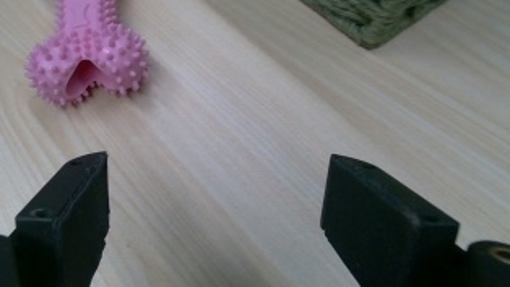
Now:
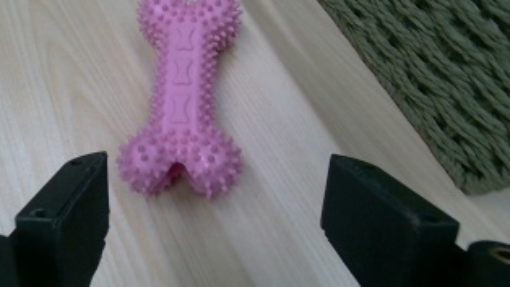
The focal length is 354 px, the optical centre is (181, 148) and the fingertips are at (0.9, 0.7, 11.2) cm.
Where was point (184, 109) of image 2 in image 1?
[84, 15]
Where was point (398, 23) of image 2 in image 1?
out of view
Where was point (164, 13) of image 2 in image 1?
out of view
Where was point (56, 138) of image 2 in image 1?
out of view
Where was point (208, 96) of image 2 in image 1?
[107, 3]
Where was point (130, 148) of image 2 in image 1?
[36, 54]
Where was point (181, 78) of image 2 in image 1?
out of view
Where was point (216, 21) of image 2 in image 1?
out of view
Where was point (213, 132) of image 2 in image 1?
[114, 27]
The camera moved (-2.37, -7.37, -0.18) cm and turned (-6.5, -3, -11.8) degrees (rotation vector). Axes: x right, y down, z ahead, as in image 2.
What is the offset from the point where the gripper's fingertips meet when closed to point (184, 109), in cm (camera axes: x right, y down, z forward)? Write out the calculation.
Same point in image 1: (84, 15)
Lens distortion: small
Without the rotation = (84, 15) rotated by (6.5, 3, 11.8) degrees = (133, -47)
Shift in y = -47 - 109 = -156 px
Pixels from centre = -47 - 148 = -195 px
Depth = (focal length · move down - pixels from centre · move ahead) / shift = (354 · (-7.37) - (-195) · (-0.18)) / (-156) = (-2608.98 - 35.1) / (-156) = -2644.08 / (-156) = 16.9 cm
Right of the camera = (x - centre x) · depth / focal length = (184 - 181) · 16.9 / 354 = 0.1 cm
Down from the camera = (y - centre y) · depth / focal length = (109 - 148) · 16.9 / 354 = -1.9 cm
Offset = (right, down, depth) - fingertips = (0.1, -1.9, 16.9) - (0.9, 0.7, 11.2) = (-0.8, -2.6, 5.7) cm
Would closing now pinch that exact spot? no
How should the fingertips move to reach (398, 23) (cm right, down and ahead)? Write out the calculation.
Same point in image 1: out of view, so can't triangulate
Depth ≈ 17.4 cm
Right of the camera = (x - centre x) · depth / focal length = (398 - 181) · 17.4 / 354 = 10.7 cm
Down from the camera = (y - centre y) · depth / focal length = (23 - 148) · 17.4 / 354 = -6.1 cm
Offset = (right, down, depth) - fingertips = (10.7, -6.1, 17.4) - (0.9, 0.7, 11.2) = (9.8, -6.8, 6.2) cm
Would closing now pinch that exact spot? no
